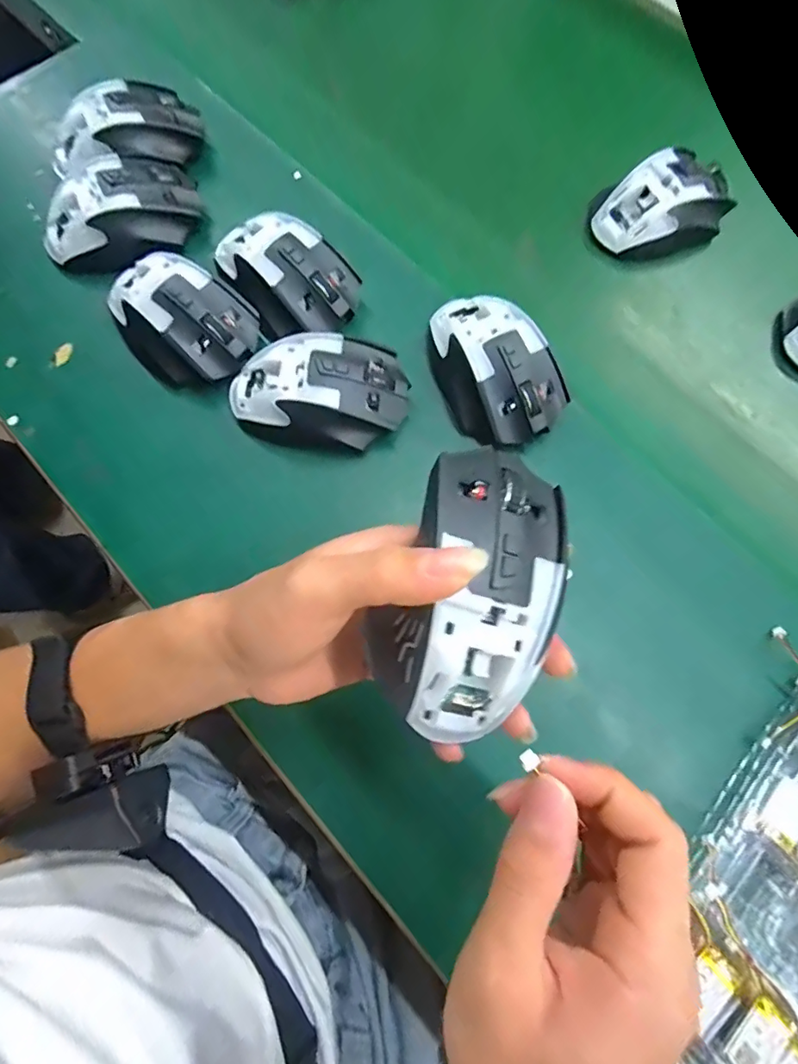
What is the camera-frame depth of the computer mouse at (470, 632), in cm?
19.9
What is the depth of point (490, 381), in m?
0.32
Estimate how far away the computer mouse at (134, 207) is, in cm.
37.4
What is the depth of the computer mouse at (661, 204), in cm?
39.5
